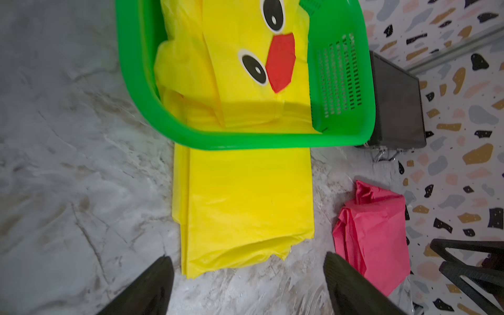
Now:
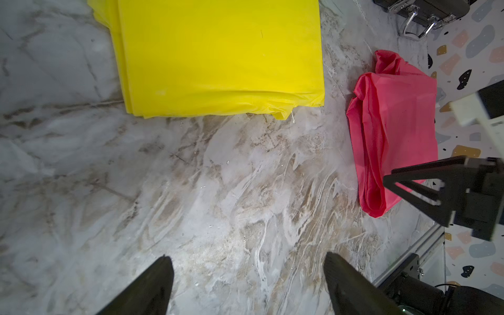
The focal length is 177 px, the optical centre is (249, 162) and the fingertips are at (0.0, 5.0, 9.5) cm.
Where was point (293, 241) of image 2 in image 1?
out of view
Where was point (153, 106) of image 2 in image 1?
[199, 270]
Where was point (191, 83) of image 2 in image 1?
[224, 246]
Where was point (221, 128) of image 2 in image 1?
[238, 269]
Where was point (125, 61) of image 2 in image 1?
[187, 243]
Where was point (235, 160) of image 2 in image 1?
[246, 292]
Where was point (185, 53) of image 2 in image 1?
[222, 229]
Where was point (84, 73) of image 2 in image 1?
[160, 252]
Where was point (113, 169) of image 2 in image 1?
out of view
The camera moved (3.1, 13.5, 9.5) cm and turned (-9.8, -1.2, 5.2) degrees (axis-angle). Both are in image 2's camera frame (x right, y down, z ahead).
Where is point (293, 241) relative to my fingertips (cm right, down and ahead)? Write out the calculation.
In image 1: out of view, so can't triangulate
Estimated depth: about 23.8 cm
Right of the camera: about 5.9 cm
Down from the camera: about 9.9 cm
Offset = (right, down, depth) - fingertips = (5.9, 9.9, 23.8) - (0.0, 5.0, 9.5) = (5.9, 4.9, 14.3) cm
Would closing now pinch that exact spot? no
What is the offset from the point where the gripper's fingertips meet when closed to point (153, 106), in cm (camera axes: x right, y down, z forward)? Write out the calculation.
In image 1: (199, 270)
Lens distortion: small, but non-square pixels can throw off triangulation
Estimated depth: about 14.6 cm
Right of the camera: about -7.9 cm
Down from the camera: about -4.3 cm
Offset = (right, down, depth) - fingertips = (-7.9, -4.3, 14.6) - (0.0, 5.0, 9.5) = (-7.9, -9.3, 5.1) cm
Would closing now pinch that exact spot? no
